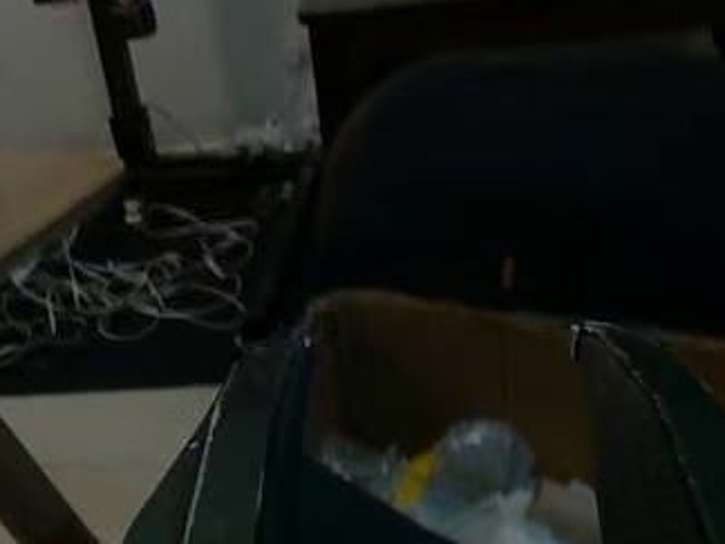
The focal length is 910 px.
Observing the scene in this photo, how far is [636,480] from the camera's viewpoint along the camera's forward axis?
9.0cm

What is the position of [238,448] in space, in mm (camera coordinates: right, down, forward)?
(-11, 16, 82)

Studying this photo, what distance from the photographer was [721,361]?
0.650 meters

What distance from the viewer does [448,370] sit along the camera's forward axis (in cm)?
73.9

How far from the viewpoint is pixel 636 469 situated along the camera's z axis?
9.0 cm

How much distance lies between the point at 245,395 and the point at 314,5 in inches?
43.27

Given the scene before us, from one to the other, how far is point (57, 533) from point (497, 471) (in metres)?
0.354

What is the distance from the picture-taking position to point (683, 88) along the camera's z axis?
0.735 m

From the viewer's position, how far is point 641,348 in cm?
10.0

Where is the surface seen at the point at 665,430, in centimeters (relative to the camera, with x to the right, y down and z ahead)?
(2.8, 1.5, 8.4)

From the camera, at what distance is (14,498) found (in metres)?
0.712

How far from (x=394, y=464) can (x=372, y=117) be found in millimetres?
297

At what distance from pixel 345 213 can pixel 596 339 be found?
2.315 feet

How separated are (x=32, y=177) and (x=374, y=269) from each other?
30.5 centimetres

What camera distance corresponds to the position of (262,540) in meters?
0.075

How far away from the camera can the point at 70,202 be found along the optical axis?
1.968 feet

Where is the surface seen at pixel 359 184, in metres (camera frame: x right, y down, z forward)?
(-0.004, -0.077, 0.805)
